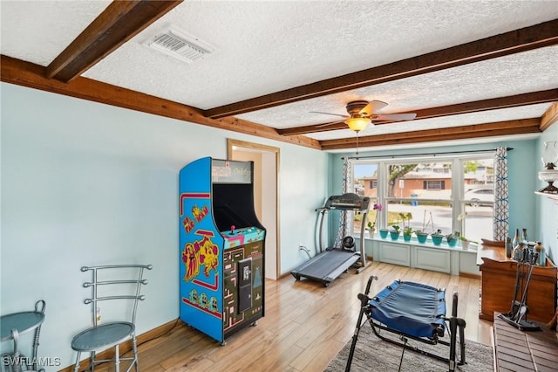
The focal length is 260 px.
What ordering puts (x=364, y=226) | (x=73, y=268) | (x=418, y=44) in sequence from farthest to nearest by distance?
(x=364, y=226), (x=73, y=268), (x=418, y=44)

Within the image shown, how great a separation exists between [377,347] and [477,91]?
2.67 m

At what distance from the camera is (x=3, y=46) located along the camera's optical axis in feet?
5.67

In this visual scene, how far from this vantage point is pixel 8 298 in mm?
1915

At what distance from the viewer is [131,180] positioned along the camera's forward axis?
2.59 metres

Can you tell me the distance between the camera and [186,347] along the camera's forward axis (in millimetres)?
2627

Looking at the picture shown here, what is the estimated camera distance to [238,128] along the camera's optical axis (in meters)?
3.64

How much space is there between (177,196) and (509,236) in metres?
5.23

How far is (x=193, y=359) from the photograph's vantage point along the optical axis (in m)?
2.46

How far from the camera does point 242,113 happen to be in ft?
10.4

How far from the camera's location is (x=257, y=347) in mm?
2648

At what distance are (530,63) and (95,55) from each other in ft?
9.85

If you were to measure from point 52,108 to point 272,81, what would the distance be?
70.5 inches

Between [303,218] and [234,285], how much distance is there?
2704 mm

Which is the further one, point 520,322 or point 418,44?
point 520,322

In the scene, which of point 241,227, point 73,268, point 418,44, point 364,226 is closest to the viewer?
point 418,44

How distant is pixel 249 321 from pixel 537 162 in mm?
4786

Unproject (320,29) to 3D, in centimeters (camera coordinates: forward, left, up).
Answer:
(151, -24, 89)

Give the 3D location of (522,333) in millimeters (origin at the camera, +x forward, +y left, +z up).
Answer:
(2281, -2104, -1268)

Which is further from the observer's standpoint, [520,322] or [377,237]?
[377,237]

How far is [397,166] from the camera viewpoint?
5.70 meters

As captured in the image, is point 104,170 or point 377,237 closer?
point 104,170

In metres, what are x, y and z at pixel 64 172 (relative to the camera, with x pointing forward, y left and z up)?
(2.18, 1.76, 0.11)
